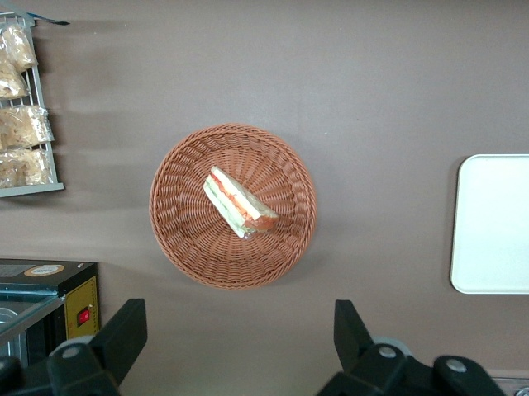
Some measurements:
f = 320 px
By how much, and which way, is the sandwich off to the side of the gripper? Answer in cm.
About 2.8 cm left.
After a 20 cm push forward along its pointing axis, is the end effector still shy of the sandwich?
Yes.
